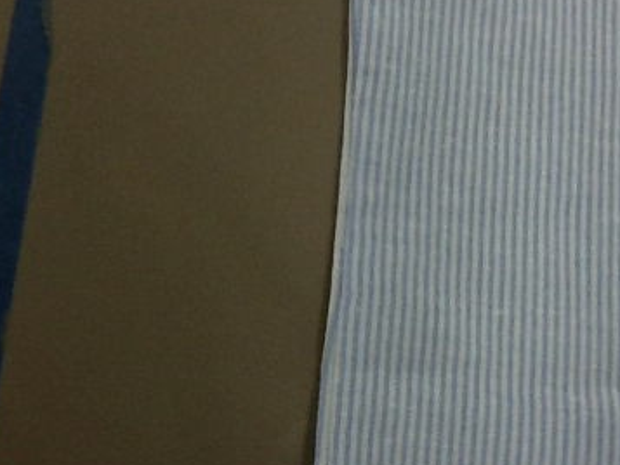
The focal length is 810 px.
Q: Tell me how far into the scene the point at (x=42, y=72) sits, measured from the camera. Reply in plain English.
A: The distance from the camera to the point at (x=42, y=72) is 18.6 centimetres.
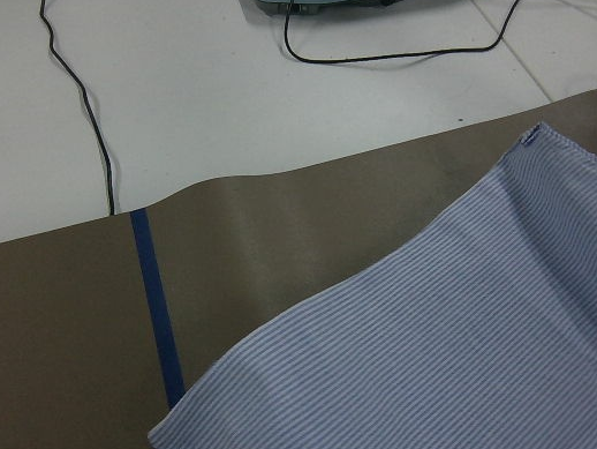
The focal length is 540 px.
Q: Tell me how far into the scene the point at (x=6, y=131) sits, measured from the camera. Reply in plain English.
A: The distance from the camera to the point at (x=6, y=131) is 52.5 centimetres.
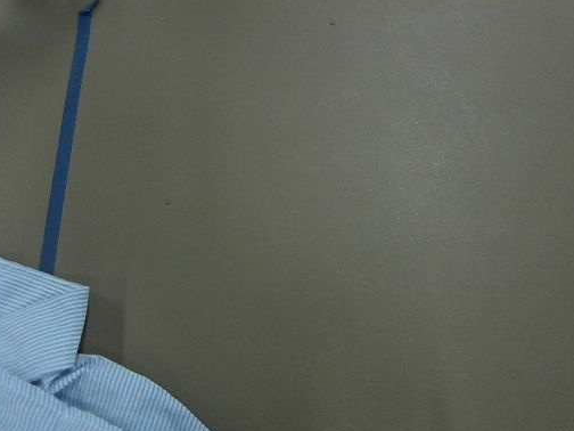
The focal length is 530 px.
Q: Tell me how far into the scene the point at (x=457, y=21) sits, measured from the camera. Reply in plain English.
A: The distance from the camera to the point at (x=457, y=21) is 37.4 centimetres.
